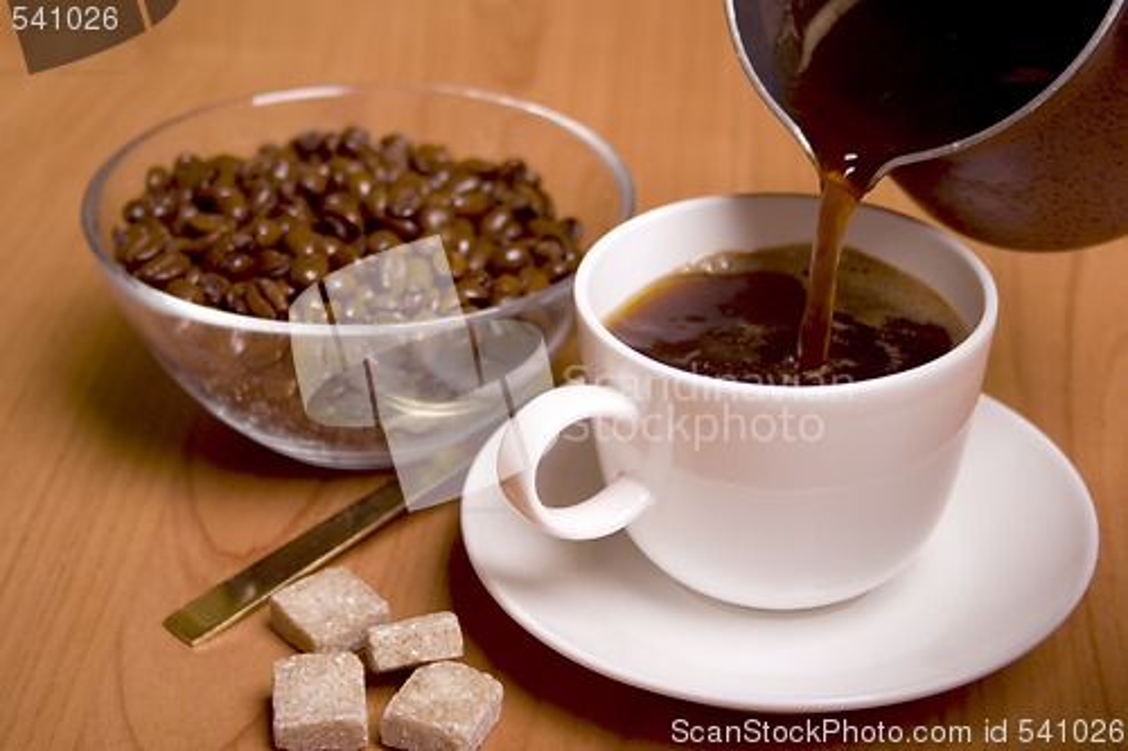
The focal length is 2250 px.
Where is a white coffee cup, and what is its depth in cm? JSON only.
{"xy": [759, 443], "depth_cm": 48.3}
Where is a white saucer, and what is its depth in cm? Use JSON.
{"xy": [820, 650], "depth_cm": 50.1}
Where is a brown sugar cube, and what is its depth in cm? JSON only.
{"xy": [328, 612], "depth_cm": 52.2}
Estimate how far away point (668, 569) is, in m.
0.516
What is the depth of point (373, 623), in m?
0.523
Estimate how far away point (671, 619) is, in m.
0.512
